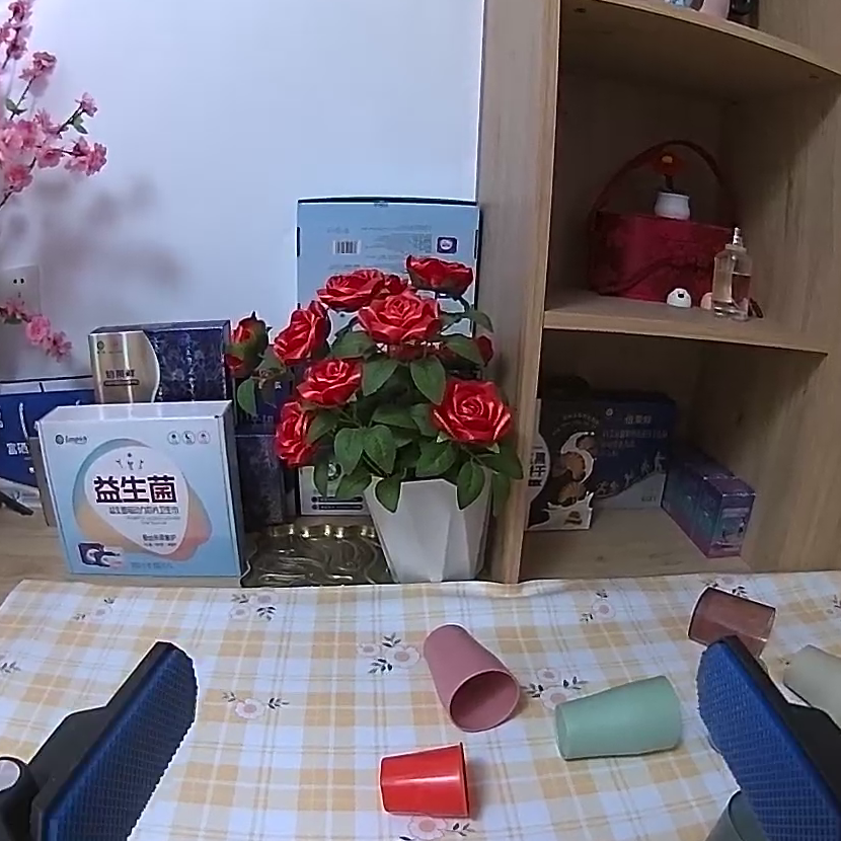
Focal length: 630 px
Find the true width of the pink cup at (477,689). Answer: 63 mm.
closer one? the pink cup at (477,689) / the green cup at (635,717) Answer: The green cup.
